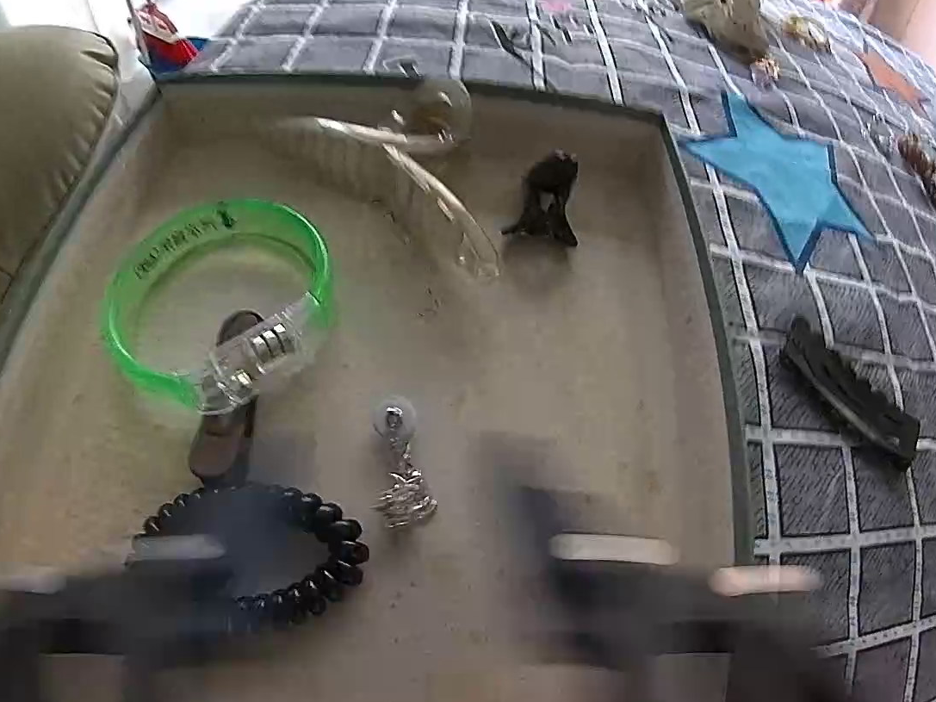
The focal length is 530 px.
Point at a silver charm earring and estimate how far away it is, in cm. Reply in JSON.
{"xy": [405, 504], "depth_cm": 13.6}
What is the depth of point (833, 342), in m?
0.163
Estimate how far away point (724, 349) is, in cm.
12.8
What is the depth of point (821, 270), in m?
0.182
